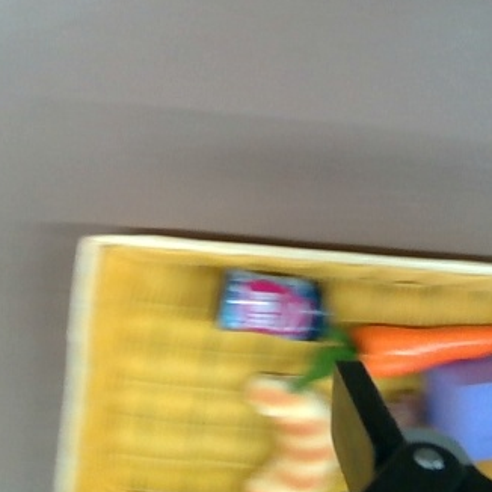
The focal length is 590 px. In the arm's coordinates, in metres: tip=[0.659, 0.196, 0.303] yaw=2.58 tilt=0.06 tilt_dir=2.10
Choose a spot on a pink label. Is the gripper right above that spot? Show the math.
Pink label: pixel (270, 307)
Where the gripper would land: (167, 182)
Error right in the image ~ 0.074 m
Error up in the image ~ -0.087 m
Image right, in the arm's axes = (cos(yaw), sin(yaw)) = (cos(2.58), sin(2.58)) = (-0.846, 0.533)
Image up, in the arm's axes = (-sin(yaw), cos(yaw)) = (-0.533, -0.846)
Move = error right * image right + error up * image up = 0.074 * (-0.846, 0.533) + (-0.087) * (-0.533, -0.846) = (-0.016, 0.113) m
Target = tip + move = (0.659, 0.196) + (-0.016, 0.113) = (0.643, 0.309) m
Length of the move = sqrt((-0.016)**2 + 0.113**2) = 0.114 m
Lined up (within 0.02 m)? 0.114 >= 0.02, so no
